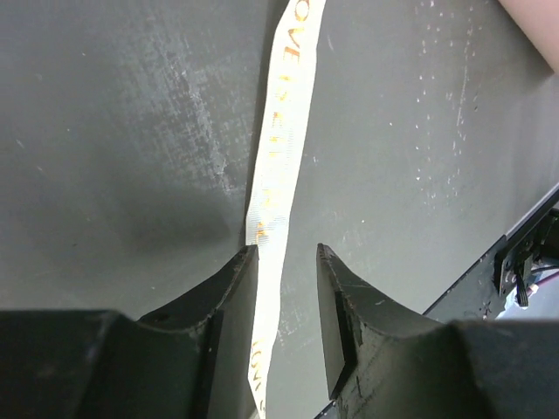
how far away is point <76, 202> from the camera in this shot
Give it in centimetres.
11.3
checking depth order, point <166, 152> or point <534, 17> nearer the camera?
point <166, 152>
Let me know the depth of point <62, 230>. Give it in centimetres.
11.3
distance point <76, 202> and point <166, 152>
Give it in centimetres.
3.5
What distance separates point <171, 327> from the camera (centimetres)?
6.8
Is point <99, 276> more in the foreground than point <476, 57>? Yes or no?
yes
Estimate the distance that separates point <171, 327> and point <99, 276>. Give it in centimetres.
7.3
